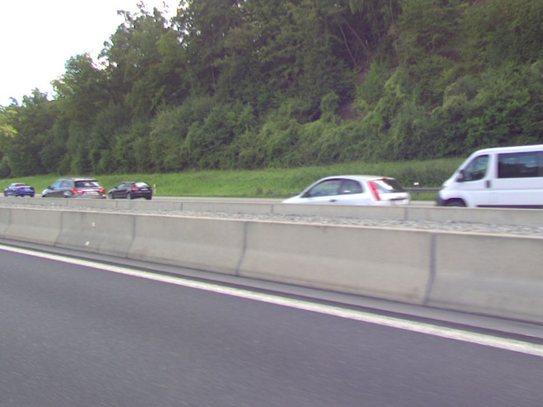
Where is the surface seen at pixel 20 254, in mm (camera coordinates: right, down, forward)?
(-5375, 1059, 12751)

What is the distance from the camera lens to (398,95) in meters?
54.1

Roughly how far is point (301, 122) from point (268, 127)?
13.6 feet

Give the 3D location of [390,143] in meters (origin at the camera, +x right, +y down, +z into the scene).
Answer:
(11.33, -5.55, 52.08)

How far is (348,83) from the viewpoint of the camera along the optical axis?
66644mm

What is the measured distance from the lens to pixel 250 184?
5353 cm

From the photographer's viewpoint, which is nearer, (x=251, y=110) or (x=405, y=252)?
(x=405, y=252)

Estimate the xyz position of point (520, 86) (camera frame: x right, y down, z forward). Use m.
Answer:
(21.00, -9.60, 44.92)

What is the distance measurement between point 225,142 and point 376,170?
1172 inches

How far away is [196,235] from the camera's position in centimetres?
1006

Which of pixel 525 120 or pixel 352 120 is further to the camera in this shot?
pixel 352 120

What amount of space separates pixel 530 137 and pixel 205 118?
44.7 metres

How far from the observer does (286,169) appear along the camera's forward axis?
62.2 m

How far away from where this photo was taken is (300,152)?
202 ft

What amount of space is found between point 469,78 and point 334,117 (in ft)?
63.2

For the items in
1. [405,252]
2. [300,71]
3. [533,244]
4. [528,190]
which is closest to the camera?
[533,244]

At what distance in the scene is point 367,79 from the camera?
2437 inches

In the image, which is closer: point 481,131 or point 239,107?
point 481,131

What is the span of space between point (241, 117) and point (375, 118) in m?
19.9

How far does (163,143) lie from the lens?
77746 mm

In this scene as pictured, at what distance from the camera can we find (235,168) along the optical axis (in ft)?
223

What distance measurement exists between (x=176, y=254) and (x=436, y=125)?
151 feet

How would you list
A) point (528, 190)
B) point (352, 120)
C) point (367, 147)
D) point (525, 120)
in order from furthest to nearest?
point (352, 120) > point (367, 147) > point (525, 120) > point (528, 190)
